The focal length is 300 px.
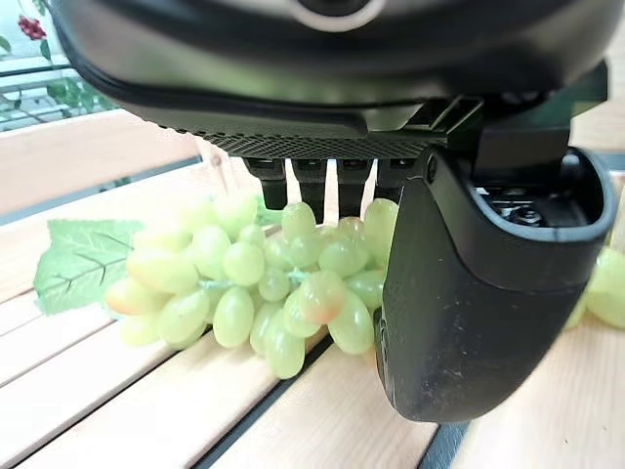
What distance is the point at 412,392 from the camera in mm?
71

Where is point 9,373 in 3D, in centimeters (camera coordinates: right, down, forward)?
(-18.3, 7.4, 16.6)

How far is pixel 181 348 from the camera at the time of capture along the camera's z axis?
164 millimetres

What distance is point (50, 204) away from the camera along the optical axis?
264 mm

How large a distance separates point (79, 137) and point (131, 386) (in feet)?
0.804

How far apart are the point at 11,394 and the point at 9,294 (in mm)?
140

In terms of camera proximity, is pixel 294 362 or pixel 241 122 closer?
pixel 241 122

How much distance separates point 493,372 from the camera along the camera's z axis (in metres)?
0.062

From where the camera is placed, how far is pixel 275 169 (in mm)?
128

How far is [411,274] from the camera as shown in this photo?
69 mm

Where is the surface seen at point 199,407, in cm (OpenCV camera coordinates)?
(-5.7, 7.4, 13.4)

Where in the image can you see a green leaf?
(86, 262)

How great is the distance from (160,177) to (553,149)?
0.355m

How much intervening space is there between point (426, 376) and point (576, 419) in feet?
0.319

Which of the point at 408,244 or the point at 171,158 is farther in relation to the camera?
the point at 171,158

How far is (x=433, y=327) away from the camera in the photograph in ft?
0.201

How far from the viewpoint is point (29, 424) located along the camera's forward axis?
13.6cm

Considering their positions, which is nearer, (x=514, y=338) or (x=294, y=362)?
(x=514, y=338)
